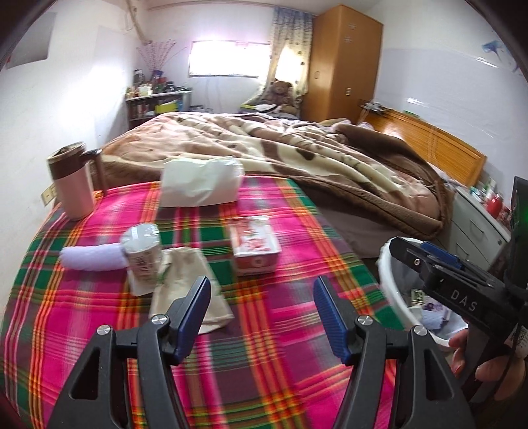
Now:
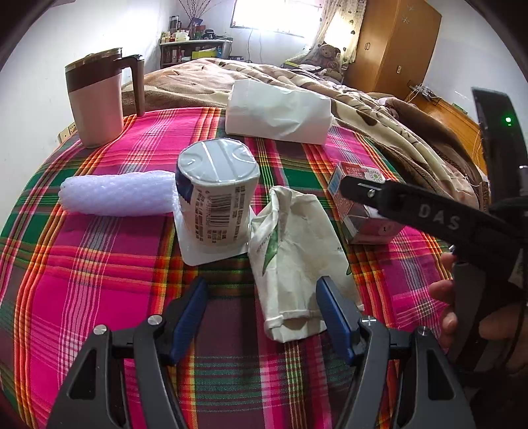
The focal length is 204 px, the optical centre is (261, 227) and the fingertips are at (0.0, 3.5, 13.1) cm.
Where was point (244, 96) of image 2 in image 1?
[169, 176]
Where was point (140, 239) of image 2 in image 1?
[111, 283]
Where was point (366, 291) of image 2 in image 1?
[245, 307]
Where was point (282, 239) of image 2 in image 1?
[180, 278]
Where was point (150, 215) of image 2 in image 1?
[116, 269]
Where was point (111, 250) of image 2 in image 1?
[95, 291]
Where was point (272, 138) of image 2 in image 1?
[193, 205]
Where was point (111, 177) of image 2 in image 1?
[91, 247]
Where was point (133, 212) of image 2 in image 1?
[105, 268]
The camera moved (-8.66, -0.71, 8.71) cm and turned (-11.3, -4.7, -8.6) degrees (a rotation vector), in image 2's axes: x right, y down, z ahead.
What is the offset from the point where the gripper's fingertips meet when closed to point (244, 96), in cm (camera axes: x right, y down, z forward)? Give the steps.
In image 1: (169, 176)
Lens distortion: too large to triangulate
Depth: about 20.4 cm
Right of the camera: about -2.0 cm
Down from the camera: about -15.5 cm
From the fingertips = (right, down, depth) - fingertips = (-2.0, -15.5, 20.4) - (0.0, 3.5, 13.1) = (-2.0, -19.0, 7.3) cm
If I closed now, would that point be between the fingertips? no
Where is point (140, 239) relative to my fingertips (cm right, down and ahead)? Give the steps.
In image 1: (111, 283)
Lens distortion: too large to triangulate
Depth: about 12.9 cm
Right of the camera: about -8.7 cm
Down from the camera: about 0.8 cm
From the fingertips = (right, down, depth) - fingertips = (-8.7, 0.8, 12.9) - (0.0, 3.5, 13.1) = (-8.7, -2.7, -0.2) cm
If I closed now, would that point be between the fingertips? no
